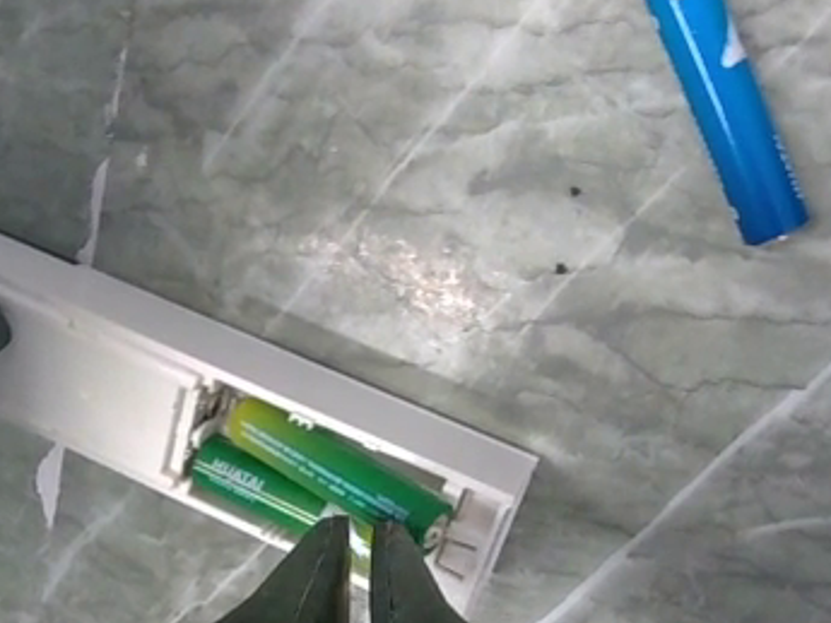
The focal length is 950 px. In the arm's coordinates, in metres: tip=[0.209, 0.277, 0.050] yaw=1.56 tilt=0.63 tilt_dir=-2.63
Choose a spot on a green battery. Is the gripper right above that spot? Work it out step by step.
Green battery: pixel (292, 446)
Going straight down, the gripper lands at: (389, 507)
Gap right in the image ~ -0.018 m
Gap up in the image ~ 0.008 m
Image right, in the arm's axes = (cos(yaw), sin(yaw)) = (cos(1.56), sin(1.56)) = (0.011, 1.000)
Image up, in the arm's axes = (-sin(yaw), cos(yaw)) = (-1.000, 0.011)
Move = gap right * image right + gap up * image up = -0.018 * (0.011, 1.000) + 0.008 * (-1.000, 0.011) = (-0.008, -0.018) m
Goal = tip + move = (0.209, 0.277) + (-0.008, -0.018) = (0.201, 0.259) m
Distance to move = sqrt((-0.008)**2 + (-0.018)**2) = 0.01970 m
Lined up (within 0.02 m)? 0.01970 < 0.02, so yes
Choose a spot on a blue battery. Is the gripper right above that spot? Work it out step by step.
Blue battery: pixel (694, 20)
Going straight down, the gripper lands at: (389, 507)
Gap right in the image ~ 0.041 m
Gap up in the image ~ 0.076 m
Image right, in the arm's axes = (cos(yaw), sin(yaw)) = (cos(1.56), sin(1.56)) = (0.011, 1.000)
Image up, in the arm's axes = (-sin(yaw), cos(yaw)) = (-1.000, 0.011)
Move = gap right * image right + gap up * image up = 0.041 * (0.011, 1.000) + 0.076 * (-1.000, 0.011) = (-0.076, 0.042) m
Goal = tip + move = (0.209, 0.277) + (-0.076, 0.042) = (0.133, 0.319) m
Distance to move = sqrt((-0.076)**2 + 0.042**2) = 0.087 m
Lined up (within 0.02 m)? 0.087 >= 0.02, so no
